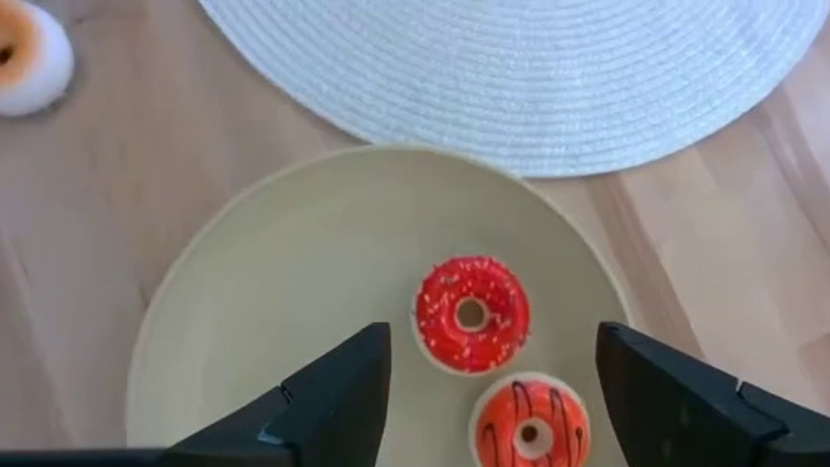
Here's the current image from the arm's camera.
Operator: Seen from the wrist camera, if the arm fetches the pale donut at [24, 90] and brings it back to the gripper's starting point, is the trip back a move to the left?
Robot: no
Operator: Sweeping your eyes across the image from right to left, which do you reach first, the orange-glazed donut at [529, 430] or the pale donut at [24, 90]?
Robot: the orange-glazed donut
